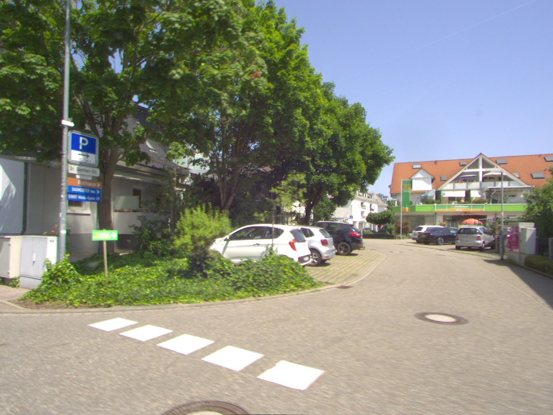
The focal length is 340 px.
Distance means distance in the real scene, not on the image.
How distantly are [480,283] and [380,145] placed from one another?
16.7m

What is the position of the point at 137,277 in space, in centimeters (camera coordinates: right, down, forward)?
(-321, 155, 770)

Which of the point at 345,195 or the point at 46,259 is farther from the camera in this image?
the point at 345,195

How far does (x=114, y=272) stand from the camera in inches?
314

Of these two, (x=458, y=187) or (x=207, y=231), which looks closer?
(x=207, y=231)

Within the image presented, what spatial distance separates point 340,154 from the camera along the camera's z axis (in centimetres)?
2044

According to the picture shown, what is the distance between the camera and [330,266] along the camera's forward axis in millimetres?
12771

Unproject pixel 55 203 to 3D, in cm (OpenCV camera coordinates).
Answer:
(-894, -15, 1338)

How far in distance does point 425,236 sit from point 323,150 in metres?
16.6

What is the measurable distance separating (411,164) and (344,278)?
53084mm

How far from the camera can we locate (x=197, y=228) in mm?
7486

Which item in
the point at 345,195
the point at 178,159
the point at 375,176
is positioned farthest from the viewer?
the point at 375,176

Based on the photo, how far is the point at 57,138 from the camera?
30.0ft

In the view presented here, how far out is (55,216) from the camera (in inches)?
527

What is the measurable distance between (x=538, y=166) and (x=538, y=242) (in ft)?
144

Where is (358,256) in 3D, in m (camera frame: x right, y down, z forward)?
(4.20, 2.42, 17.61)

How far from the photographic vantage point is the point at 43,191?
12.9 meters

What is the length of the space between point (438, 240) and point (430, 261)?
54.0 feet

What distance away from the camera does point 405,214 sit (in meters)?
45.7

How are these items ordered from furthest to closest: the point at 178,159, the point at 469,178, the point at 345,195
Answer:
the point at 469,178 > the point at 345,195 > the point at 178,159

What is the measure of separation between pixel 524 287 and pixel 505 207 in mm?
35511

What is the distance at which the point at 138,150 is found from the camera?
444 inches

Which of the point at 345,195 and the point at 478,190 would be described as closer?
the point at 345,195
